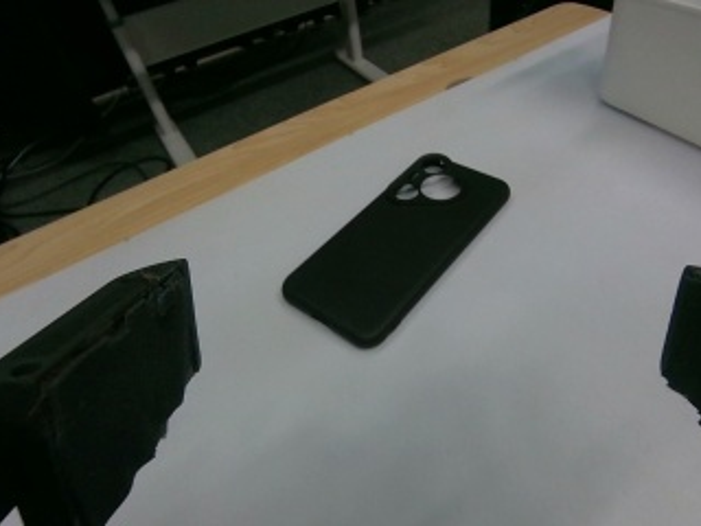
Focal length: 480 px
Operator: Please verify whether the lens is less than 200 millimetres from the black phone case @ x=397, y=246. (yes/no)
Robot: No.
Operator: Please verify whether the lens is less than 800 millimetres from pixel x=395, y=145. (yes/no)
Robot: Yes.
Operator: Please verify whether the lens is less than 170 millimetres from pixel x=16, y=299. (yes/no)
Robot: No.
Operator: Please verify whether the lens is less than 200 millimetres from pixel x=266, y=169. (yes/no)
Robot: No.
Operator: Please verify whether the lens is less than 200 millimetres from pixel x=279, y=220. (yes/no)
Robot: No.
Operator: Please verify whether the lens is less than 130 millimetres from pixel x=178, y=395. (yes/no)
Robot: Yes.
